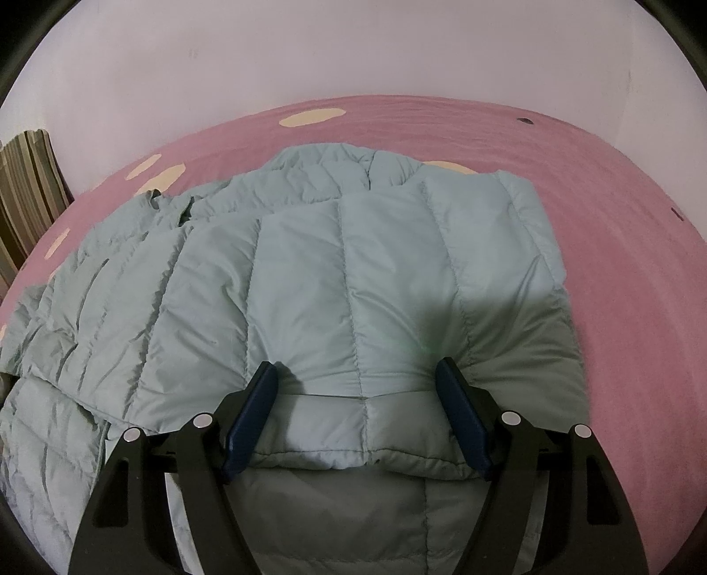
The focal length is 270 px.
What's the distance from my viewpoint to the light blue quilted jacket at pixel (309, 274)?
0.136 meters
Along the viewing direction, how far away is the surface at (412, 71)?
0.414 meters
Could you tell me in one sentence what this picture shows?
A folded, pale blue-grey quilted garment lies on a pink surface with cream spots, with two dark gripper fingers in front of it.
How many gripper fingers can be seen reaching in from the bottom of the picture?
There are two gripper fingers.
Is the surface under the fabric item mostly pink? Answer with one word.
Yes
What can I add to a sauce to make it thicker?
A cornstarch and water slurry.
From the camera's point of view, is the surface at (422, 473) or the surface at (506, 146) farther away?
the surface at (506, 146)
